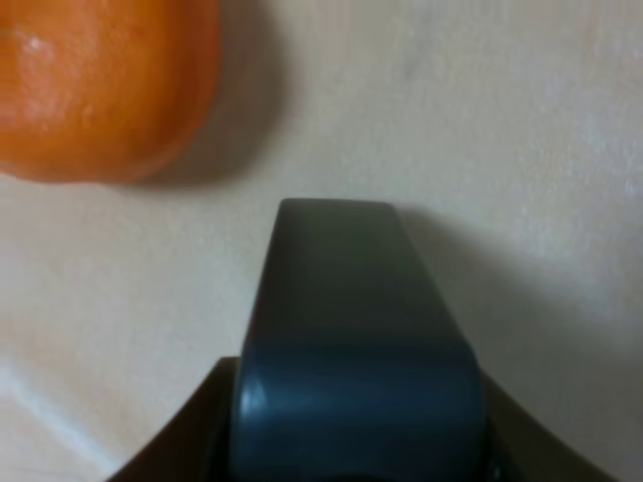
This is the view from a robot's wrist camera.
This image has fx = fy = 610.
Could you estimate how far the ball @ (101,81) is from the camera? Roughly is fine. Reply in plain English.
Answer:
5 inches.
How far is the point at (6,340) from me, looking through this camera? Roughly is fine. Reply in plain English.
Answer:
Estimated at 8 inches.
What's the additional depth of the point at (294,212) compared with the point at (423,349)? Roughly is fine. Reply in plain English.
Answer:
Looks like 3 inches.
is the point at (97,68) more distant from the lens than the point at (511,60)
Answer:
No.
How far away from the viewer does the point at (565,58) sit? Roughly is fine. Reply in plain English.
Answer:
7 inches.
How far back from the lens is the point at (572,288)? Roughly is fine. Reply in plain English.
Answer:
I'd say 8 inches.
